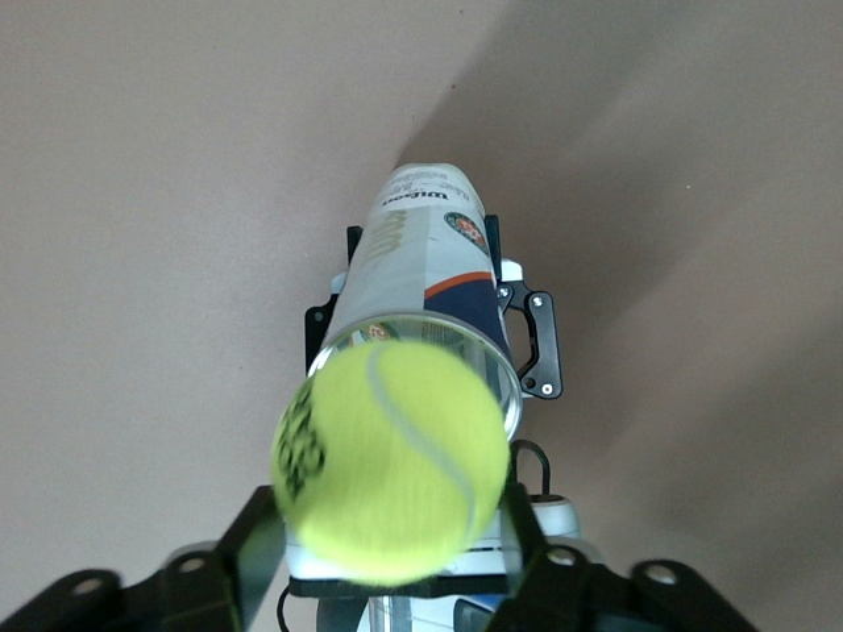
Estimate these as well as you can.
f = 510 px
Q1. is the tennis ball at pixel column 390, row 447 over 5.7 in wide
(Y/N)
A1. N

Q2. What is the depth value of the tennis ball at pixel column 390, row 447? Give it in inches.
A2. 5.2

